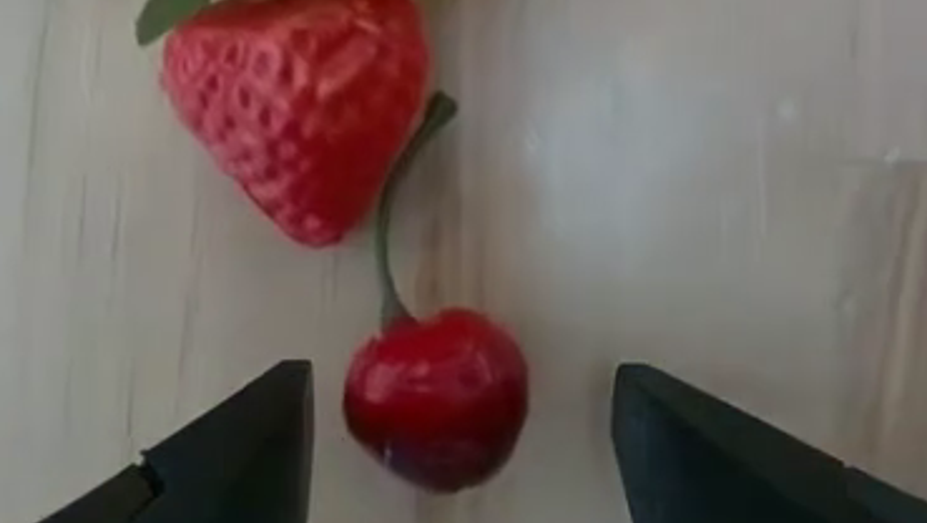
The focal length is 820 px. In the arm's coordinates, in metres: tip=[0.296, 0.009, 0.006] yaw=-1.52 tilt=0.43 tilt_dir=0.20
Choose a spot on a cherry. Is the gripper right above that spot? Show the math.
Cherry: pixel (435, 398)
Spot straight below the gripper: (466, 396)
Error right in the image: about -0.004 m
Error up in the image: about 0.000 m
Image right, in the arm's axes = (cos(yaw), sin(yaw)) = (cos(-1.52), sin(-1.52)) = (0.051, -0.999)
Image up, in the arm's axes = (-sin(yaw), cos(yaw)) = (0.999, 0.051)
Move = error right * image right + error up * image up = -0.004 * (0.051, -0.999) + 0.000 * (0.999, 0.051) = (0.000, 0.004) m
New position = tip + move = (0.296, 0.009) + (0.000, 0.004) = (0.296, 0.013) m
Length of the move = sqrt(0.000^2 + 0.004^2) = 0.004 m
Lined up (within 0.02 m)? 0.004 < 0.02, so yes
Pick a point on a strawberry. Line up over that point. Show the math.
Strawberry: pixel (297, 96)
Spot straight below the gripper: (466, 396)
Error right in the image: about -0.019 m
Error up in the image: about 0.034 m
Image right, in the arm's axes = (cos(yaw), sin(yaw)) = (cos(-1.52), sin(-1.52)) = (0.051, -0.999)
Image up, in the arm's axes = (-sin(yaw), cos(yaw)) = (0.999, 0.051)
Move = error right * image right + error up * image up = -0.019 * (0.051, -0.999) + 0.034 * (0.999, 0.051) = (0.033, 0.021) m
New position = tip + move = (0.296, 0.009) + (0.033, 0.021) = (0.329, 0.030) m
Length of the move = sqrt(0.033^2 + 0.021^2) = 0.039 m
Lined up already (within 0.02 m)? 0.039 >= 0.02, so no
